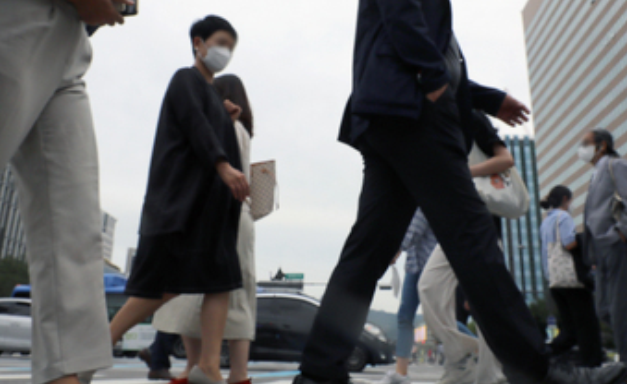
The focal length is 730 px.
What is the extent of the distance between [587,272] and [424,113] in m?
3.81

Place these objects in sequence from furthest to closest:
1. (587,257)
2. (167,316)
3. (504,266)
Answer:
(587,257)
(167,316)
(504,266)

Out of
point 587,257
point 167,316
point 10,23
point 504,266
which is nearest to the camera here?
point 10,23

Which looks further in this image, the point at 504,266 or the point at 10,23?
the point at 504,266

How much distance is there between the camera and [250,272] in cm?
447

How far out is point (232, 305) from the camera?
4.16 metres

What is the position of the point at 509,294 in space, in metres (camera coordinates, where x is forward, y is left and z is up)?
(2.71, -0.73, -0.38)

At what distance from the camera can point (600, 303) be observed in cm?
645

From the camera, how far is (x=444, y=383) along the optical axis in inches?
192

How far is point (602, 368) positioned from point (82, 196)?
75.2 inches

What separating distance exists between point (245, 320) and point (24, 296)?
25.2m

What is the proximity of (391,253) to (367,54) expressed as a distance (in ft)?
2.83

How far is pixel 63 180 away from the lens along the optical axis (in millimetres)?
2317

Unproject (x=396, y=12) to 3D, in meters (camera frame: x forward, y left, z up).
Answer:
(2.92, -0.33, 0.72)

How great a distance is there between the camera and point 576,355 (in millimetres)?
6802

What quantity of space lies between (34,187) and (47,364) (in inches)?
21.5

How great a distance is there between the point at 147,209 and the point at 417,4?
1748 mm

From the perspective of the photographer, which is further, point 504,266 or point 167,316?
point 167,316

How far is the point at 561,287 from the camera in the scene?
20.2 ft

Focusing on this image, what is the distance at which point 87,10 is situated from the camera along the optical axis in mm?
2291

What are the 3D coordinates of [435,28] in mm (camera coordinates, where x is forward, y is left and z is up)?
(3147, -529, 706)

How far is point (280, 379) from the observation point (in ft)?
24.7

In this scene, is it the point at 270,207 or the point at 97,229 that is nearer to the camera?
the point at 97,229
